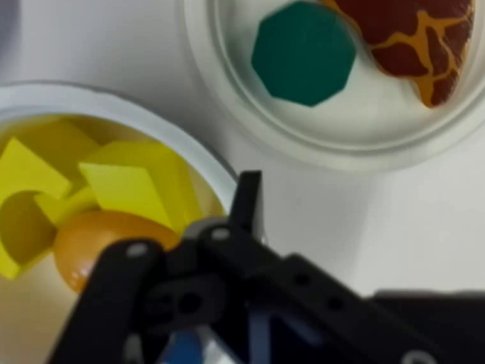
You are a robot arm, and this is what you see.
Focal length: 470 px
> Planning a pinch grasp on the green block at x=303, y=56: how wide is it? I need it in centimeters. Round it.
4cm
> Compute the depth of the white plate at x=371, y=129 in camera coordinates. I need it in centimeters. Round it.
Around 23cm.
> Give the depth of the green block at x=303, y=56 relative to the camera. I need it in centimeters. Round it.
Roughly 20cm.
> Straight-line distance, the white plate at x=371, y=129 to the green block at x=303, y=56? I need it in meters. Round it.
0.05m
